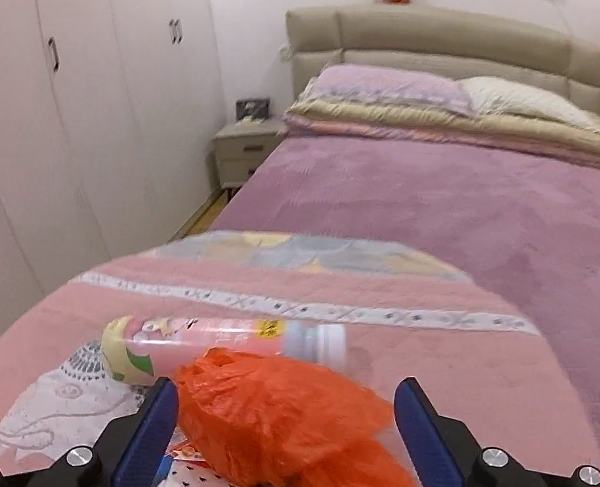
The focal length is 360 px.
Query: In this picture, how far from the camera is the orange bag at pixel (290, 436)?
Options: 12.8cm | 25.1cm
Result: 12.8cm
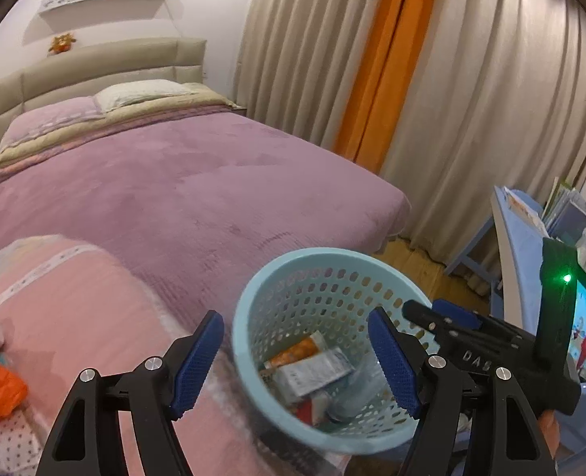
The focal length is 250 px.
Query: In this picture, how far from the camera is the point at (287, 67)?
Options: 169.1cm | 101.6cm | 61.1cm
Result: 169.1cm
